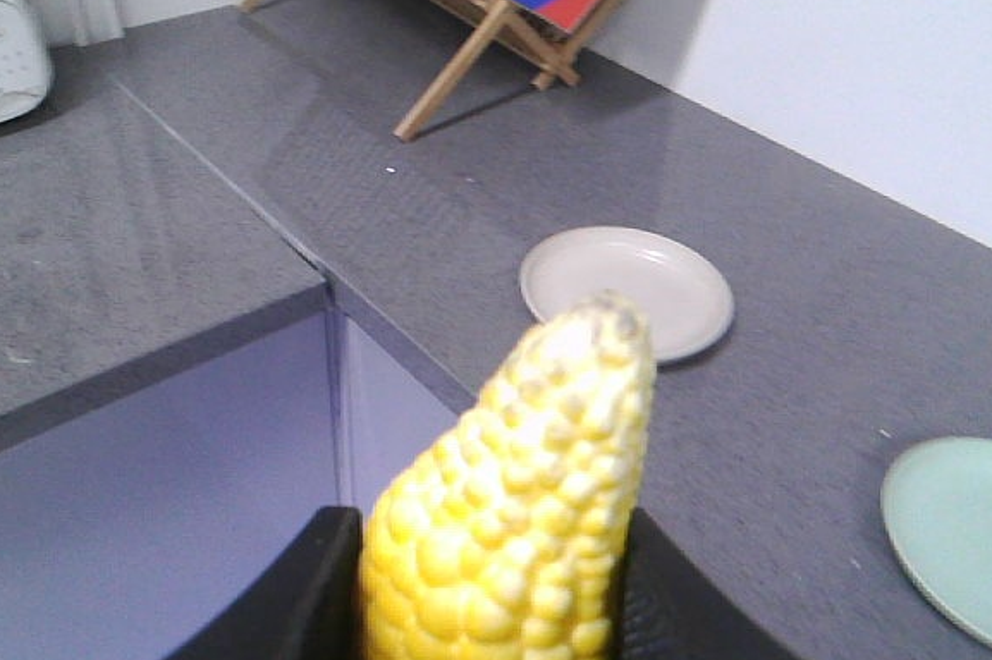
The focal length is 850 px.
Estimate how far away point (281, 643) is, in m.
0.083
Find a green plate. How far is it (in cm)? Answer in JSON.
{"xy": [956, 492], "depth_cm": 68.3}
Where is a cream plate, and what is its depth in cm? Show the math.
Location: (681, 291)
Edges: (527, 253), (729, 323)
Apparent size = sqrt((729 - 527)^2 + (323 - 253)^2) = 214 px
Physical size ≈ 20.5 cm
Distance = focal length * physical size / apparent size = 850 * 20.5 / 214 = 81.4 cm
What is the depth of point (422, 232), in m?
0.907
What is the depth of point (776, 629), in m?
0.595
